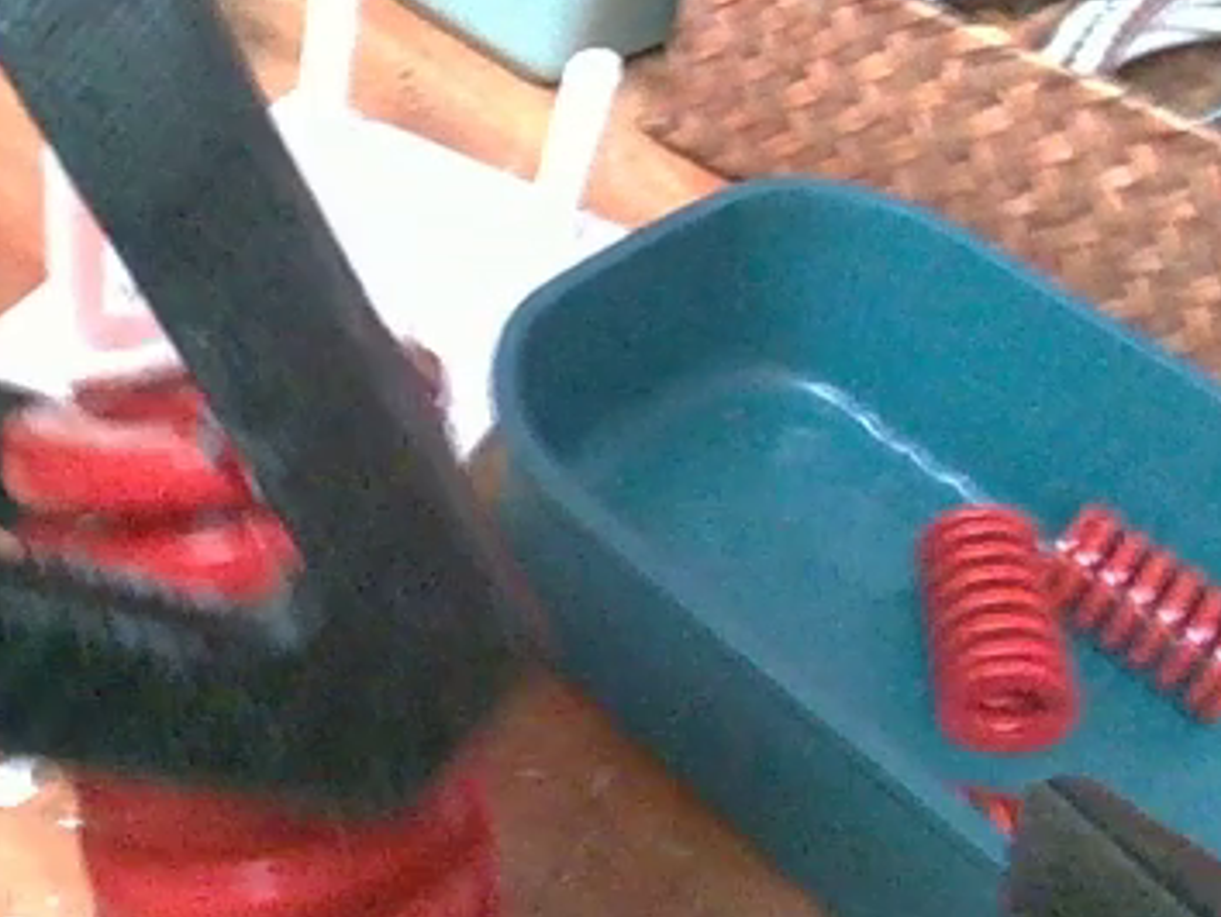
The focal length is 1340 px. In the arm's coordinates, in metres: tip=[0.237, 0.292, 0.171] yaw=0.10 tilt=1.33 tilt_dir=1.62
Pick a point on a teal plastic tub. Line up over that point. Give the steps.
Teal plastic tub: pixel (743, 401)
Going straight down, the gripper lands at: (473, 848)
Error right in the picture ~ 0.105 m
Error up in the picture ~ 0.234 m
Picture right, in the arm's axes = (cos(yaw), sin(yaw)) = (cos(0.10), sin(0.10)) = (0.995, 0.100)
Picture up, in the arm's axes = (-sin(yaw), cos(yaw)) = (-0.100, 0.995)
Move = error right * picture right + error up * picture up = 0.105 * (0.995, 0.100) + 0.234 * (-0.100, 0.995) = (0.081, 0.243) m
Target = tip + move = (0.237, 0.292) + (0.081, 0.243) = (0.318, 0.535) m
Distance to move = sqrt(0.081**2 + 0.243**2) = 0.256 m
Lined up before moving (within 0.02 m)? 0.256 >= 0.02, so no
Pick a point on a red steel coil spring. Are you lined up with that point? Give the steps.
Red steel coil spring: pixel (1129, 591)
Going straight down, the gripper lands at: (473, 848)
Error right in the picture ~ 0.185 m
Error up in the picture ~ 0.161 m
Picture right, in the arm's axes = (cos(yaw), sin(yaw)) = (cos(0.10), sin(0.10)) = (0.995, 0.100)
Picture up, in the arm's axes = (-sin(yaw), cos(yaw)) = (-0.100, 0.995)
Move = error right * picture right + error up * picture up = 0.185 * (0.995, 0.100) + 0.161 * (-0.100, 0.995) = (0.168, 0.179) m
Target = tip + move = (0.237, 0.292) + (0.168, 0.179) = (0.405, 0.471) m
Distance to move = sqrt(0.168**2 + 0.179**2) = 0.245 m
Lined up (within 0.02 m)? 0.245 >= 0.02, so no
